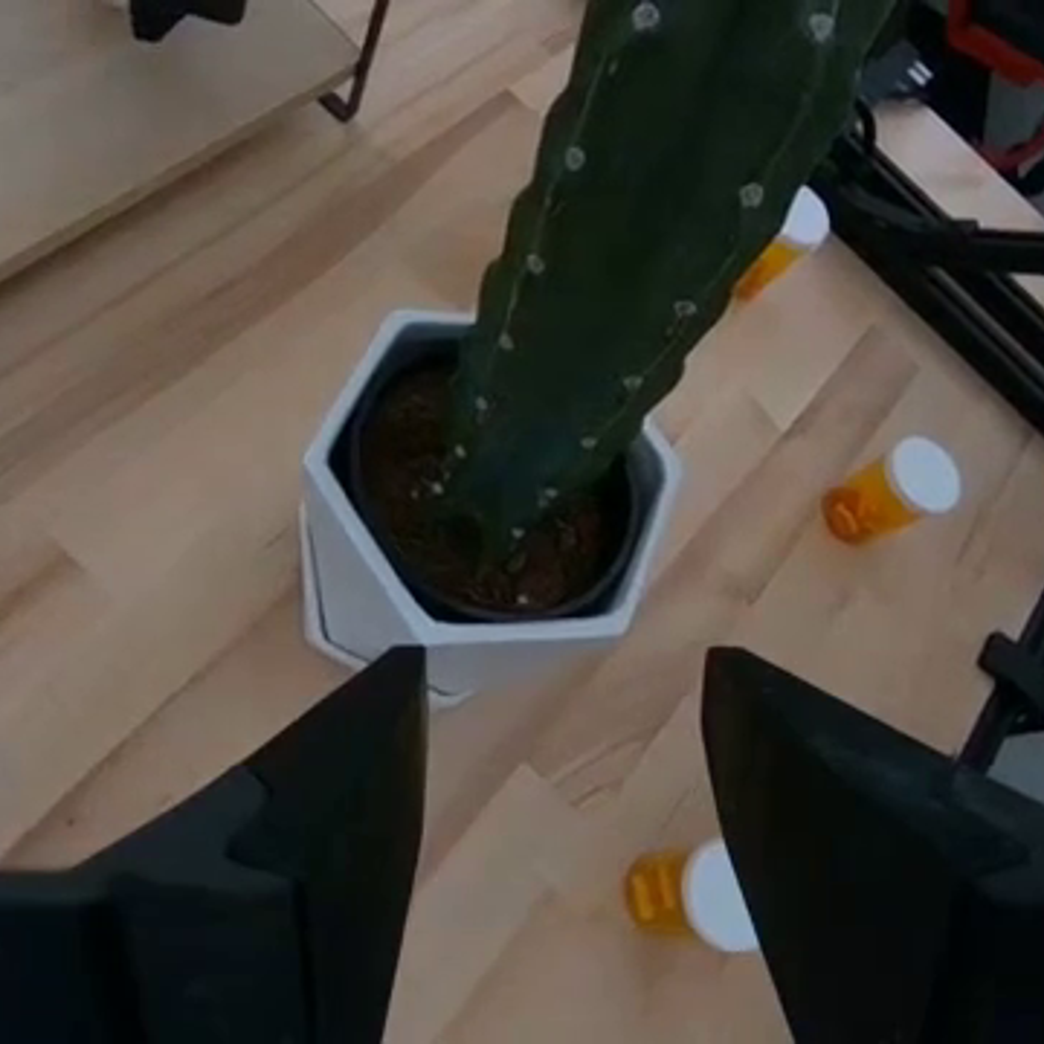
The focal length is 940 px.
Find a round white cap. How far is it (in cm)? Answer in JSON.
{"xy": [711, 888], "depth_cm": 39.6}
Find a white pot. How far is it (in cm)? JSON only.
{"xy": [526, 651], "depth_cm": 34.3}
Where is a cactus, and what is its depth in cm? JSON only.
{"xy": [700, 114], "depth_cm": 18.4}
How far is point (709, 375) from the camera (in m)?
0.577
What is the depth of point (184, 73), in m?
0.469
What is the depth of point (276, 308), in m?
0.494
